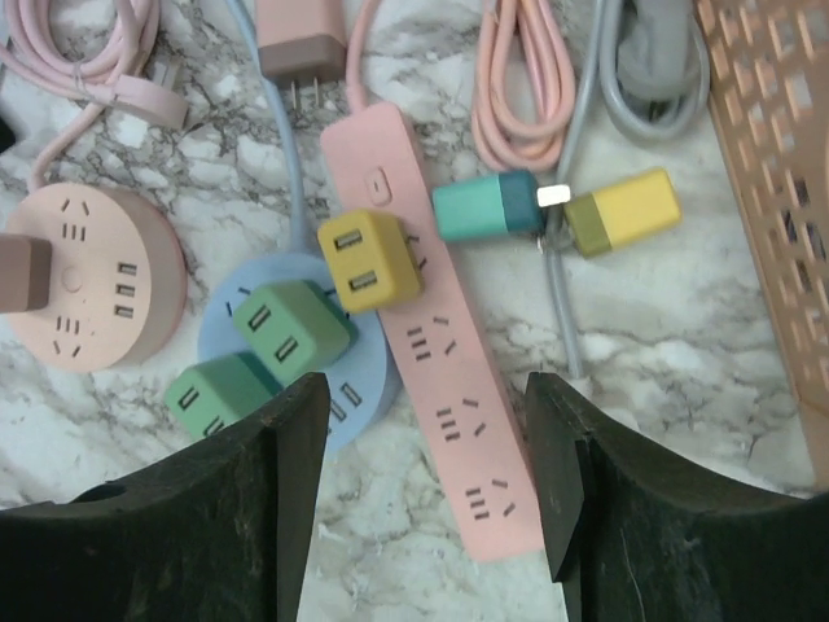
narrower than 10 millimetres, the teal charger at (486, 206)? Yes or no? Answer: No.
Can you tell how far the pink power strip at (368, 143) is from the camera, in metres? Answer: 0.270 metres.
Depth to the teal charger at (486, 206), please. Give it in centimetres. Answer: 24.8 centimetres.
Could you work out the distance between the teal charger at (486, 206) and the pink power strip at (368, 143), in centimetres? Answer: 6.9 centimetres.
